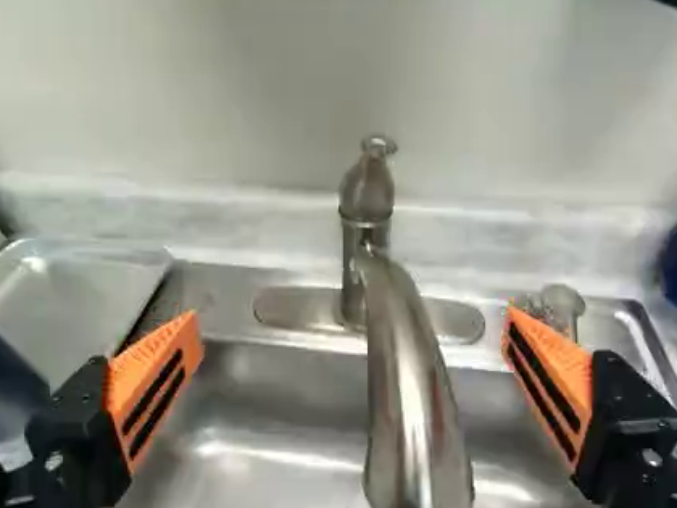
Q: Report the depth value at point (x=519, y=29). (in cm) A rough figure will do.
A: 30 cm
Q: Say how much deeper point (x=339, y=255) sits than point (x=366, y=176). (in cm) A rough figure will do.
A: 20 cm
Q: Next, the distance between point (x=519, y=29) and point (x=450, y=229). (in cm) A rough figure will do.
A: 21 cm
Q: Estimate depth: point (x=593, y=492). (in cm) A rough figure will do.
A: 12 cm
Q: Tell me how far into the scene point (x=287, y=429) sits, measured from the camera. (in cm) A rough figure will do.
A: 53 cm
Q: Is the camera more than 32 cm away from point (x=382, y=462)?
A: nope
